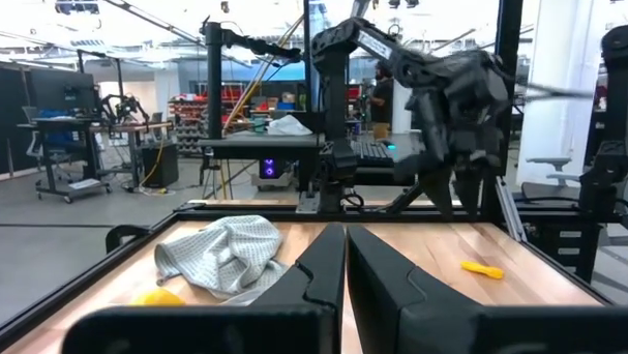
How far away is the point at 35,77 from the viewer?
141.88 inches

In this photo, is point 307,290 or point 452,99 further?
point 452,99

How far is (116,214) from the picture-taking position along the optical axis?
312.2 cm

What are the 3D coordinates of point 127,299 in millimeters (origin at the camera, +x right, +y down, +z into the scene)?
(-270, 178, 481)

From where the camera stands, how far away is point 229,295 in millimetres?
479

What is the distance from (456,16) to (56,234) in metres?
4.997

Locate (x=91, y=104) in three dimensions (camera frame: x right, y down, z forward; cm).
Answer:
(-257.7, -84.5, 384.9)

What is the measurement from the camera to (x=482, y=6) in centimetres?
427.0

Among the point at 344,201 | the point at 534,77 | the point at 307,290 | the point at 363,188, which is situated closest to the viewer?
the point at 307,290

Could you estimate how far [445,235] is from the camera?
70.5 cm

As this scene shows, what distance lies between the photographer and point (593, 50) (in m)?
3.128

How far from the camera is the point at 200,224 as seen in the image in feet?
2.592

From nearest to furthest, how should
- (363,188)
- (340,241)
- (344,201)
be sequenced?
(340,241) → (344,201) → (363,188)

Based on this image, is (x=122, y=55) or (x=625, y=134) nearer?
(x=625, y=134)

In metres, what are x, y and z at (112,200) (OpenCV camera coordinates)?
(-2.156, 0.249, 3.556)

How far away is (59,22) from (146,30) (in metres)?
1.166

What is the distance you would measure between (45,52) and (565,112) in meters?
6.542

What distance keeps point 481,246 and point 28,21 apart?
620.7 centimetres

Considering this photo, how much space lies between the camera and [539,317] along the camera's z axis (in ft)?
0.113

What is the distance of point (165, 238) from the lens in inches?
27.50

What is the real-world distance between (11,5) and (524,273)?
20.929ft

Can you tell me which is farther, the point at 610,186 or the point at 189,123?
the point at 189,123

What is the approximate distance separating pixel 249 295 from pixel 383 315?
402 millimetres
